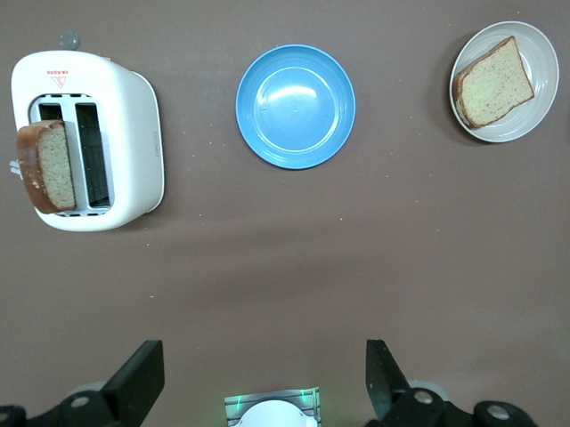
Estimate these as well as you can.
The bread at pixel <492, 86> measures 0.128 m across.
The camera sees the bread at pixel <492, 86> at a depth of 0.587 m.
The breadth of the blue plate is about 0.197 m.
